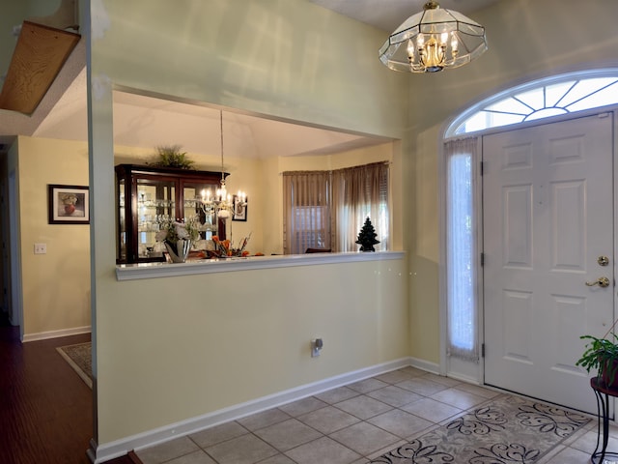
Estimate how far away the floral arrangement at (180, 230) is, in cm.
293.0
